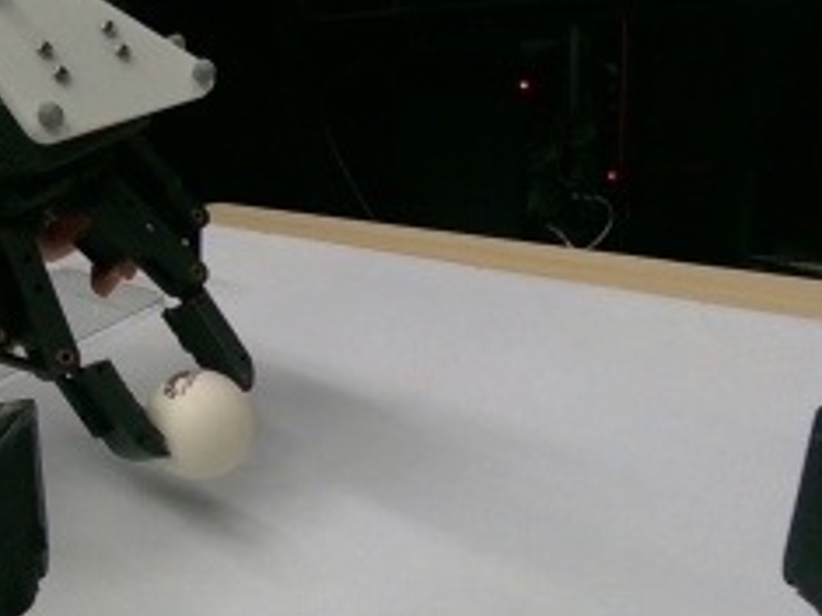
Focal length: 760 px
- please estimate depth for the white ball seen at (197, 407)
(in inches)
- 10.4 in
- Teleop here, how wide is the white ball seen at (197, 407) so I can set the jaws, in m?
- 0.031 m
